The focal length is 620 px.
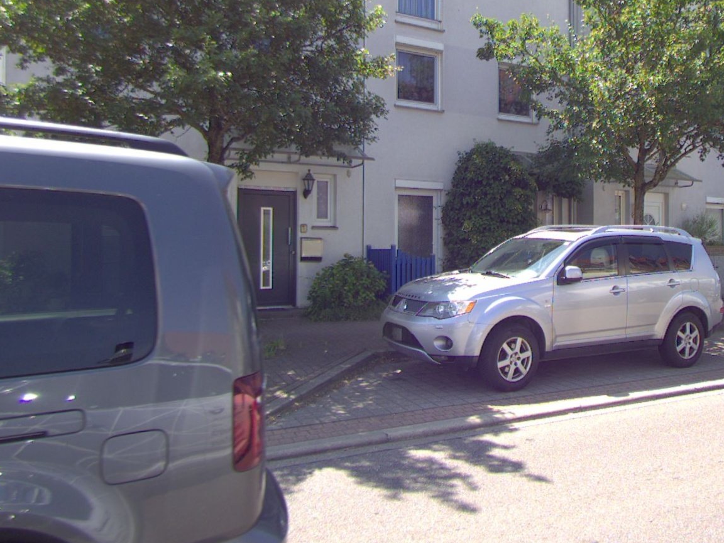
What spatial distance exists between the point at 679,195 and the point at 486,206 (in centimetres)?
624

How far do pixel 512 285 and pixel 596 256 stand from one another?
1.66 metres

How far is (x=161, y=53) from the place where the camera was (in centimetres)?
602

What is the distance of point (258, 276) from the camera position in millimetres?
3610

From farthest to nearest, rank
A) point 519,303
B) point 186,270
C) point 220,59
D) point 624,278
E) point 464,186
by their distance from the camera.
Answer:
point 464,186 > point 624,278 > point 519,303 > point 220,59 > point 186,270

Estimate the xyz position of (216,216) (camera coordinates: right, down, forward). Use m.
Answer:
(-0.47, -0.18, 2.16)

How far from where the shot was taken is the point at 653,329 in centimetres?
706

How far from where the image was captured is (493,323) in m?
6.21

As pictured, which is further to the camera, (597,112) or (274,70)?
(597,112)

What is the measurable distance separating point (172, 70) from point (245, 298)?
3.47 metres

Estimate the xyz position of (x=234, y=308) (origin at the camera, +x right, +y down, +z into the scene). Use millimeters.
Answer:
(-659, 184, 3450)

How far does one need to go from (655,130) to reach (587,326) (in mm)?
3376

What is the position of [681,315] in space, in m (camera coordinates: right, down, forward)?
(3.97, 0.55, 7.24)

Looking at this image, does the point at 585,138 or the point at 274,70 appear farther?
the point at 585,138

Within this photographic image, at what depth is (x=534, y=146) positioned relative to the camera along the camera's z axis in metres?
10.9

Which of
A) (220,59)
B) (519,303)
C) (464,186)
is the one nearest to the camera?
(220,59)

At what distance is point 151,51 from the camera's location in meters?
6.17

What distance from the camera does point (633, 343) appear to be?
7054 mm

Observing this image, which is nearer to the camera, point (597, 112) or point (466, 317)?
point (466, 317)

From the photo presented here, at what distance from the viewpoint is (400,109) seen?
39.9 ft

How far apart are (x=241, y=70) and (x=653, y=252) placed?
5.22 m

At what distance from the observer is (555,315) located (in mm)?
6390

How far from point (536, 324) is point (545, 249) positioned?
6.67 feet
